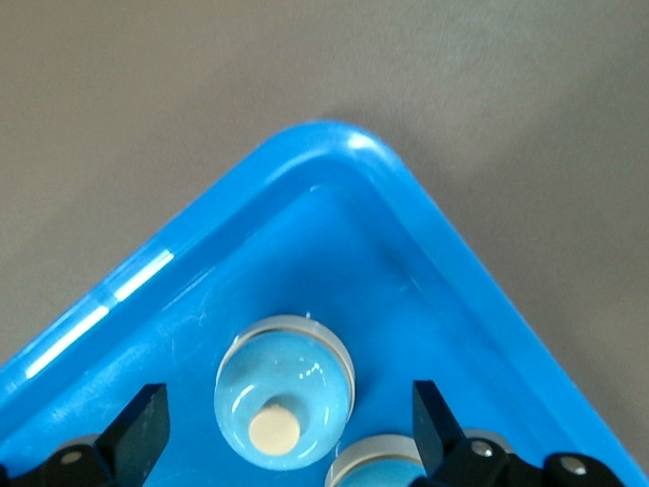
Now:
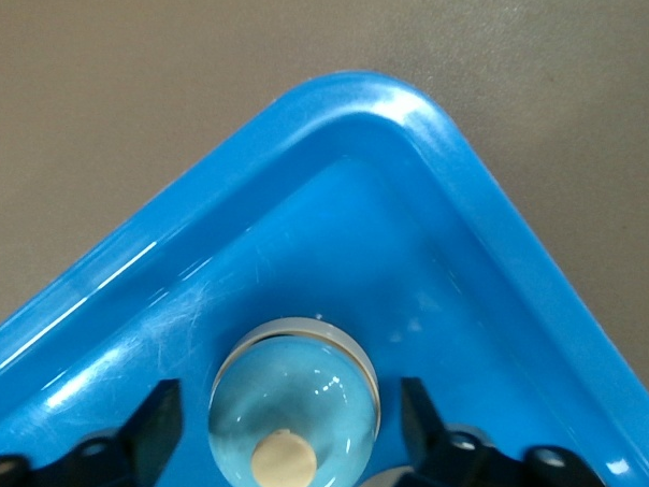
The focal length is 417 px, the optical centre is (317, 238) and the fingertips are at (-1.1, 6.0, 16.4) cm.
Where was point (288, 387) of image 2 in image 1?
[277, 372]
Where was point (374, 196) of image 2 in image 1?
[345, 215]
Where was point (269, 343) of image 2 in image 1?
[262, 337]
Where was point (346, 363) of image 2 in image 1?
[325, 353]
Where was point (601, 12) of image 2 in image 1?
[526, 58]
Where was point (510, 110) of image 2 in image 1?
[455, 140]
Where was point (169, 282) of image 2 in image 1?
[179, 290]
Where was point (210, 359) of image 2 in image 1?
[215, 351]
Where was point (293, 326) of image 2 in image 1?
[282, 322]
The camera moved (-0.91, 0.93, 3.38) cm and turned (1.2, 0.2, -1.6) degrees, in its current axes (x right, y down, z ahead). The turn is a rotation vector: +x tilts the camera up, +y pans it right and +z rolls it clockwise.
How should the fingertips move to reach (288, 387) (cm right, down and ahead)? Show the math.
Match in image 1: (277, 372)
Lens distortion: small
With the camera's turn undone = (277, 372) rotated by (-1.2, -0.2, 1.6) degrees = (271, 381)
Disparity in x = 271 − 288 = -17 px
Pixels from centre = 271 − 317 = -46 px
Depth = (focal length × move right − pixels from centre × move ahead) ÷ disparity = (417 × (-0.91) − (-46) × 3.38) ÷ (-17) = (-379.47 − (-155.48)) ÷ (-17) = -223.99 ÷ (-17) = 13.2 cm
Right of the camera = (x − centre x) × depth ÷ focal length = (288 − 317) × 13.2 ÷ 417 = -0.9 cm
Down from the camera = (y − centre y) × depth ÷ focal length = (387 − 238) × 13.2 ÷ 417 = 4.7 cm
Offset = (right, down, depth) − fingertips = (-0.9, 4.7, 13.2) − (-1.1, 6.0, 16.4) = (0.2, -1.3, -3.2) cm
Would closing now pinch that exact spot? maybe
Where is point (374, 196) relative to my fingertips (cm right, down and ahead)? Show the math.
Match in image 1: (345, 215)
Lens distortion: small
With the camera's turn undone = (345, 215) rotated by (-1.2, -0.2, 1.6) degrees = (344, 225)
Disparity in x = 344 − 374 = -30 px
Pixels from centre = 344 − 317 = 27 px
Depth = (focal length × move right − pixels from centre × move ahead) ÷ disparity = (417 × (-0.91) − 27 × 3.38) ÷ (-30) = (-379.47 − 91.26) ÷ (-30) = -470.73 ÷ (-30) = 15.7 cm
Right of the camera = (x − centre x) × depth ÷ focal length = (374 − 317) × 15.7 ÷ 417 = 2.1 cm
Down from the camera = (y − centre y) × depth ÷ focal length = (196 − 238) × 15.7 ÷ 417 = -1.6 cm
Offset = (right, down, depth) − fingertips = (2.1, -1.6, 15.7) − (-1.1, 6.0, 16.4) = (3.2, -7.6, -0.7) cm
Would closing now pinch that exact spot? no
